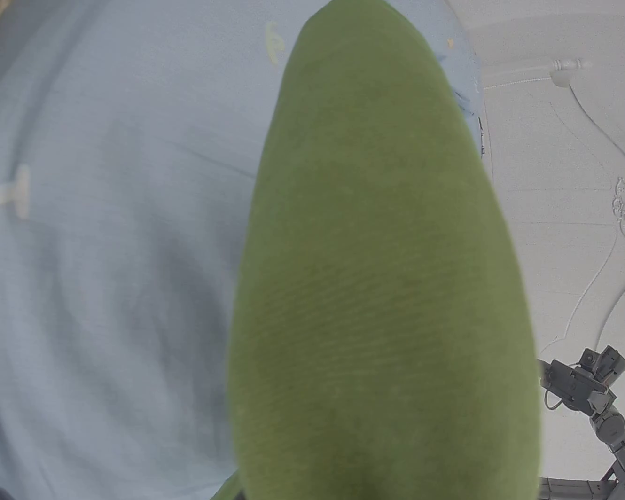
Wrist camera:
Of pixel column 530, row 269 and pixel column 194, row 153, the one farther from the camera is pixel column 530, row 269.
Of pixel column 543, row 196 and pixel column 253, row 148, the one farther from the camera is pixel column 543, row 196.
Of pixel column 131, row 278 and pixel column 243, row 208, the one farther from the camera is pixel column 243, row 208.
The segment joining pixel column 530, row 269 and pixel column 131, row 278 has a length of 103.0 cm.
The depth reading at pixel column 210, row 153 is 15.3 cm.
